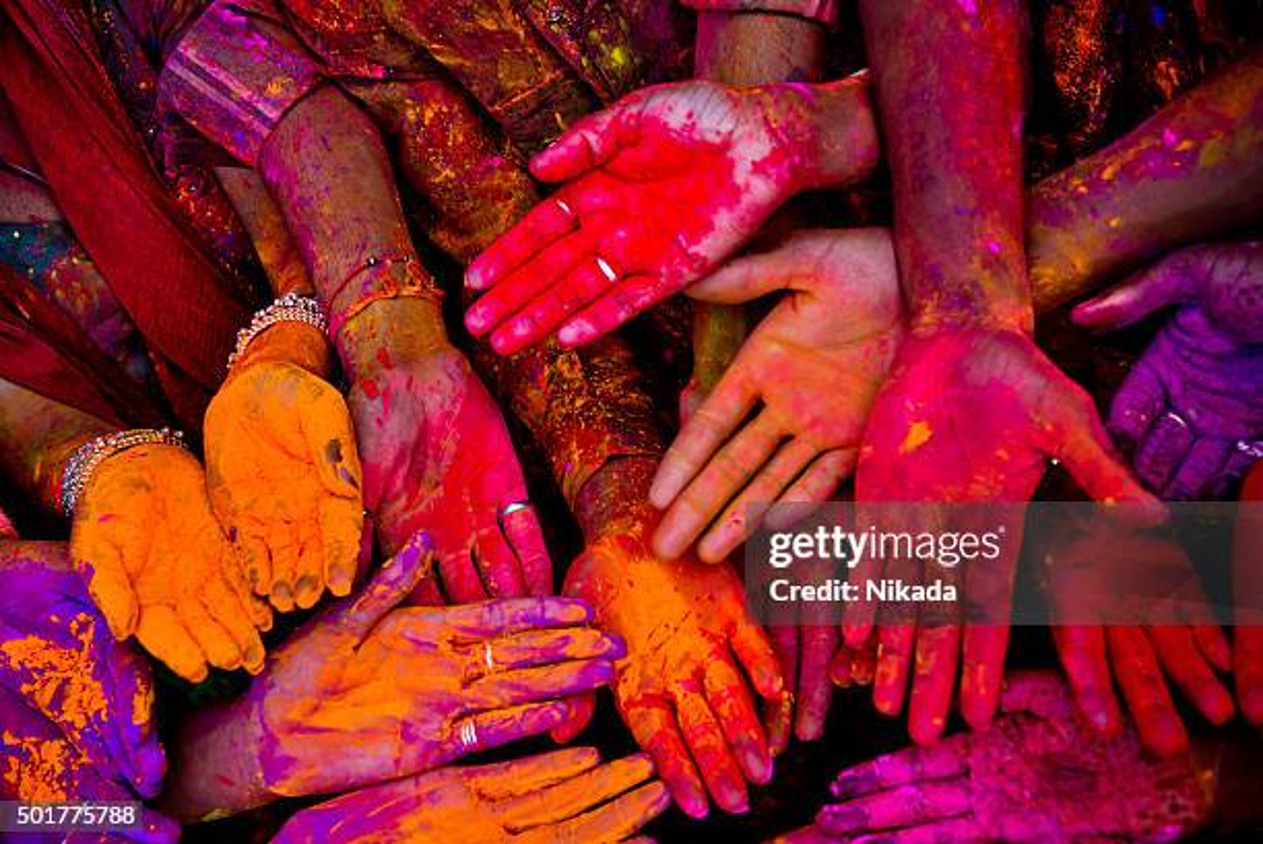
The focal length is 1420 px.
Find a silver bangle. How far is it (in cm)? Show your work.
Position in the image: (106, 450)
Edge pixels: (62, 483), (168, 428)
Size in the image = √((168 − 62)² + (483 − 428)²) = 119 px
True size ≈ 6.0 cm
Distance = focal length × true size ÷ size in the image = 1420 × 6.0 ÷ 119 = 71.6 cm
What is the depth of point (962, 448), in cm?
62.1
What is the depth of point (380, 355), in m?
0.735
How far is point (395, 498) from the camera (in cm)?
71.7
